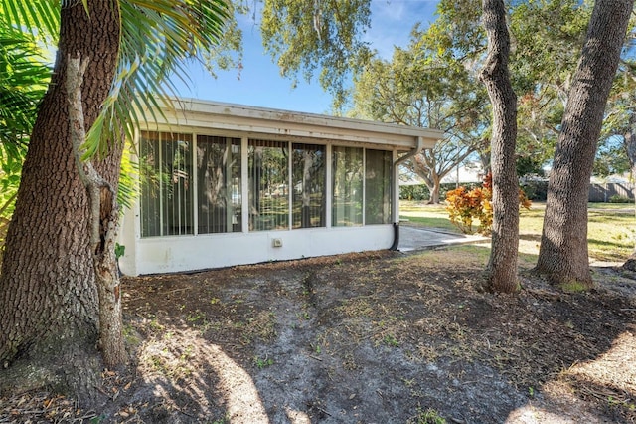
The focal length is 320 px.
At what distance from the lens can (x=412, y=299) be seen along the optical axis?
4137 millimetres

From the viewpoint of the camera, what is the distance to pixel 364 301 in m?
4.13

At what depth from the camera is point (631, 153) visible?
6699 millimetres

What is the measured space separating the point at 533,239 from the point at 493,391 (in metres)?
8.19

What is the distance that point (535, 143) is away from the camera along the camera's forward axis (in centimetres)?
1341

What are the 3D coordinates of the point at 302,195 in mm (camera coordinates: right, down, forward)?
(-307, -327, 6340)

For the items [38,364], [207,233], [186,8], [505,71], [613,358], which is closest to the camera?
[186,8]

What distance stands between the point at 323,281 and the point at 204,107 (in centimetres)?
311

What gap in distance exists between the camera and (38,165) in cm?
237

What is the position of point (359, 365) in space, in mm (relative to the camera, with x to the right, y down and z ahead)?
(361, 1342, 2781)

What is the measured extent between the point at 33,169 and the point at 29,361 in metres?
1.38

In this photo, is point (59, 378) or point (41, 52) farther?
point (41, 52)

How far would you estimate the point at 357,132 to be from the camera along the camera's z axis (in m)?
5.98

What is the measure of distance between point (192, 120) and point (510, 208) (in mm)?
4462

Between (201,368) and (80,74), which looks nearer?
(80,74)

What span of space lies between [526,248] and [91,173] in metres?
8.84

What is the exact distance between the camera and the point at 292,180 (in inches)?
245

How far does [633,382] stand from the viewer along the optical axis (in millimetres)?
2545

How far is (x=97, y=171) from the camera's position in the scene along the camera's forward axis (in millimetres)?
2414

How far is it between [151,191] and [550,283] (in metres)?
6.08

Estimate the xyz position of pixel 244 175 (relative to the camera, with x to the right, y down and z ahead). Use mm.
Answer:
(-1309, -650, 5703)

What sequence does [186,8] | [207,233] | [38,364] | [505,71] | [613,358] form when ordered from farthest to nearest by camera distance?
[207,233] > [505,71] > [613,358] > [38,364] > [186,8]

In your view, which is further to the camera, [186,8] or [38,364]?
[38,364]
